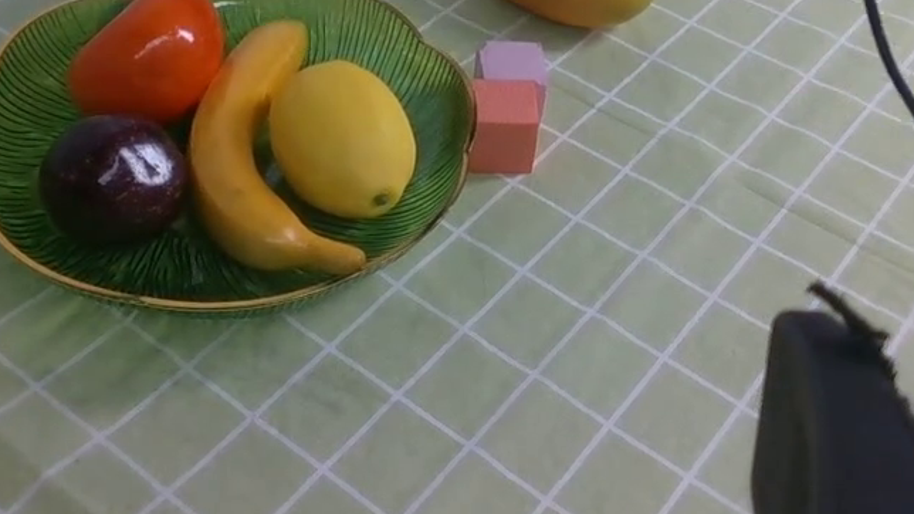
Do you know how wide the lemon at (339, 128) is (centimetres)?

Approximately 6.4 cm.

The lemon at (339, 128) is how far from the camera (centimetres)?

Roughly 58.9 cm.

